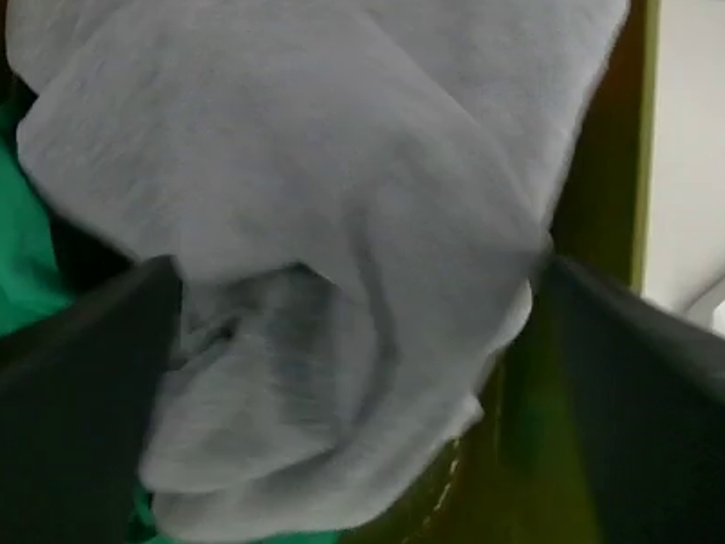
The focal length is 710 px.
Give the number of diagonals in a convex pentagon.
Five diagonals
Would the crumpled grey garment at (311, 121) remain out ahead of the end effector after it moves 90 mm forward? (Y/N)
N
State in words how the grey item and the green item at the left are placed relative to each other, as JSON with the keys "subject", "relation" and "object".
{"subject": "grey item", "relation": "next to", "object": "green item"}
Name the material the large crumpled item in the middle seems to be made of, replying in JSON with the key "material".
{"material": "fabric"}
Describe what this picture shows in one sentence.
A crumpled grey cloth lies beside some green material on an olive-brown surface, with blurry dark gripper fingers on either side and a pale area at the right.
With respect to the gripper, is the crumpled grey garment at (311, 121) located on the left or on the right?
left
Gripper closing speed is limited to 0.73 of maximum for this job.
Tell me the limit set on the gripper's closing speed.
0.73 of maximum
